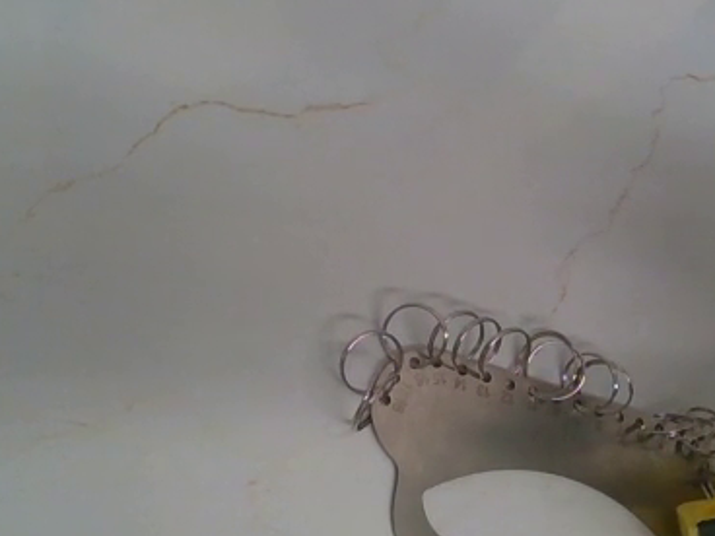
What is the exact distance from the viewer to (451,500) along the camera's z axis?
25.2 cm

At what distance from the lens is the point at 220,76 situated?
281 millimetres

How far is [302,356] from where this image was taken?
25.3cm

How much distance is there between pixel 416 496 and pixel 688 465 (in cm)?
12.2

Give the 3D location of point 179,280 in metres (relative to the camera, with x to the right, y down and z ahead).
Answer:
(-0.055, 0.004, 0.249)

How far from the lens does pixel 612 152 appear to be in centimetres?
33.9

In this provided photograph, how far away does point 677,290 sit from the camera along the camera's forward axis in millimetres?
324

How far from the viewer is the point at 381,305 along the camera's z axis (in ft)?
0.887

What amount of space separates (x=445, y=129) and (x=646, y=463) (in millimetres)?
155

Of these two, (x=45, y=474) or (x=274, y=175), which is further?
(x=274, y=175)

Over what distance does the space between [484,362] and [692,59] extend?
21.9 cm

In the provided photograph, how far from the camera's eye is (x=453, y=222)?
0.965 ft

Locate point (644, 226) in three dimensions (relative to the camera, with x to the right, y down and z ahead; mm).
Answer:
(128, -19, 330)

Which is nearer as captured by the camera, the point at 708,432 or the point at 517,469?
the point at 517,469

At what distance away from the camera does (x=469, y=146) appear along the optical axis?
310 millimetres

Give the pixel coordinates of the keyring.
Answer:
(527, 494)

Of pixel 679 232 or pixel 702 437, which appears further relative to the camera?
pixel 679 232

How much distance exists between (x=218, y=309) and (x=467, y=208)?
10.6 cm
